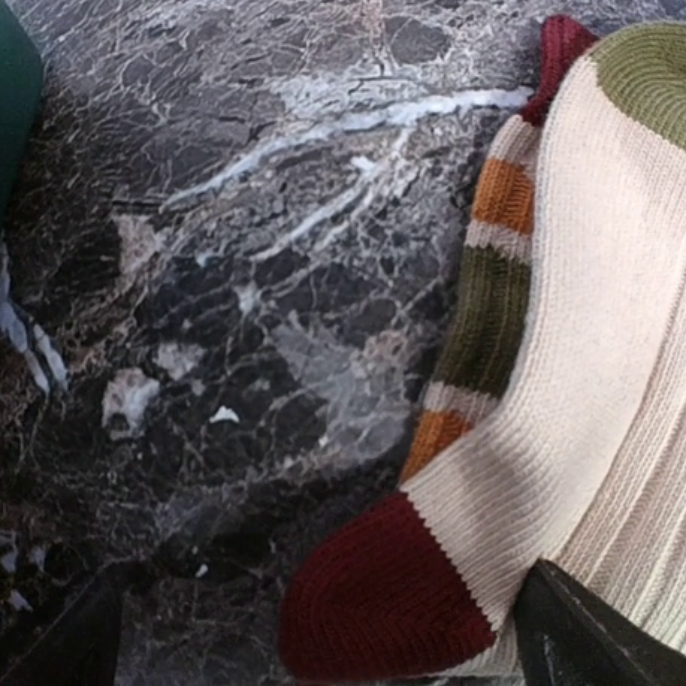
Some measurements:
the striped sock at (615, 462) gripper-relative location - Right: 2.4 inches, then up: 1.0 inches, then forward: 0.3 inches.
